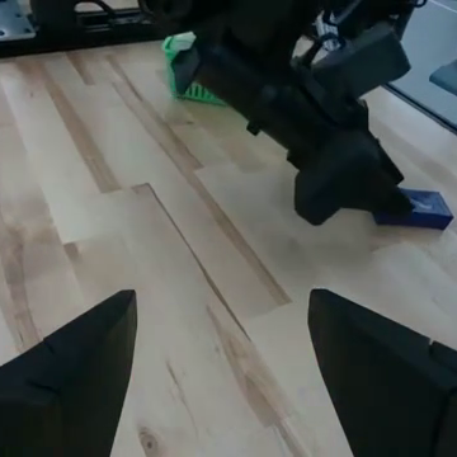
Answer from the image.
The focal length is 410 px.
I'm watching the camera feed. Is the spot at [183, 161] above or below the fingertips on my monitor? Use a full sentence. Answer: In the image, the spot at [183, 161] is above the fingertips.
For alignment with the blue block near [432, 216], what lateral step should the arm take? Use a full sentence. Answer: I need to move sideways to line up with the blue block near [432, 216], and the move is 19.4 centimetres to the right.
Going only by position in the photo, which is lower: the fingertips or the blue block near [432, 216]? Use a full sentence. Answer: In the photo, the fingertips appear lower than the blue block near [432, 216].
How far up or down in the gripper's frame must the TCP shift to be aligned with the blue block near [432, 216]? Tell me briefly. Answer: Shift 5.0 centimetres down.
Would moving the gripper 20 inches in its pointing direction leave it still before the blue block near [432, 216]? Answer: Nope
